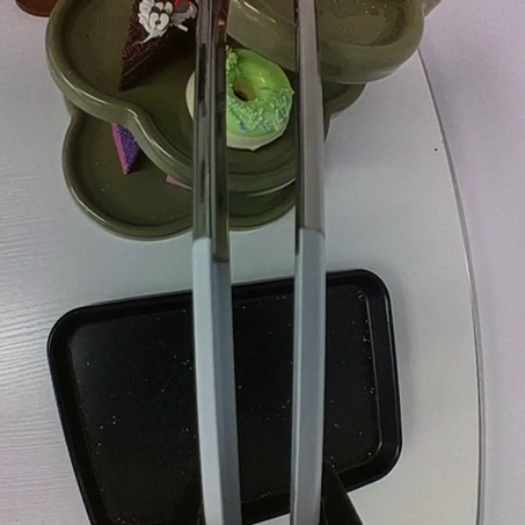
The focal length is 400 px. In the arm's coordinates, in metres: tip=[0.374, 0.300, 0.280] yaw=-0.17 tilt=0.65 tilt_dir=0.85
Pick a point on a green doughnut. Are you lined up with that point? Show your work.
Green doughnut: pixel (260, 92)
Going straight down, the gripper lands at: (152, 359)
Gap right in the picture ≈ 0.045 m
Gap up in the picture ≈ 0.177 m
Picture right, in the arm's axes = (cos(yaw), sin(yaw)) = (cos(-0.17), sin(-0.17)) = (0.986, -0.169)
Picture up, in the arm's axes = (-sin(yaw), cos(yaw)) = (0.169, 0.986)
Move = gap right × picture right + gap up × picture up = 0.045 × (0.986, -0.169) + 0.177 × (0.169, 0.986) = (0.074, 0.167) m
Goal = tip + move = (0.374, 0.300) + (0.074, 0.167) = (0.448, 0.467) m
Distance to move = √(0.074² + 0.167²) = 0.183 m
Lined up (within 0.02 m)? 0.183 ≥ 0.02, so no
